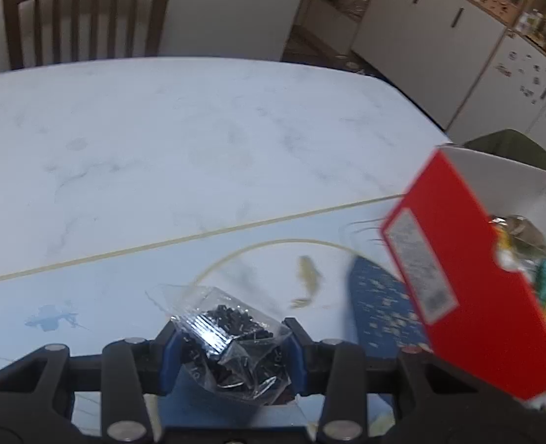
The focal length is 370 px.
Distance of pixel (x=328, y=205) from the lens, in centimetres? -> 35.2 cm
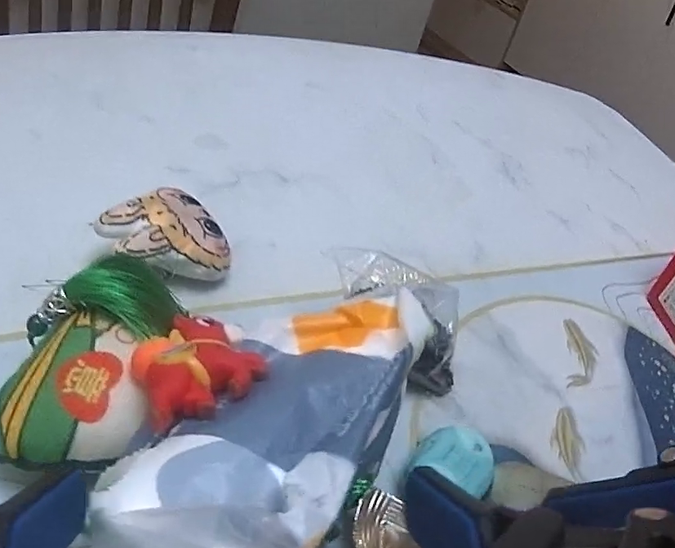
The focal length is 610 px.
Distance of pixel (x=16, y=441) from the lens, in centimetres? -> 15.4 cm
